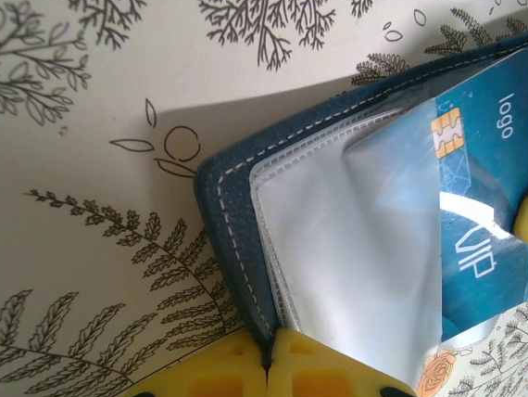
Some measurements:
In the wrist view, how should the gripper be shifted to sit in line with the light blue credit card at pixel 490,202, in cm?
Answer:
Right by 6.5 centimetres, up by 3.0 centimetres.
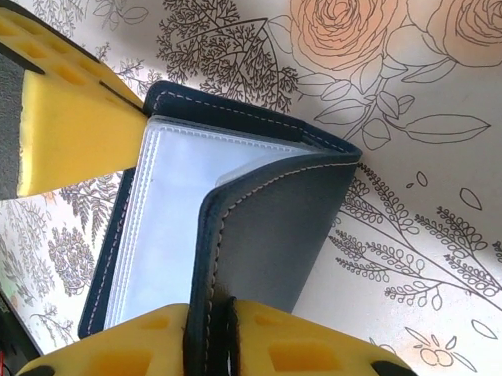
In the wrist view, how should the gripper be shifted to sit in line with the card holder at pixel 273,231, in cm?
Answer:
Right by 1.5 centimetres, up by 1.8 centimetres.
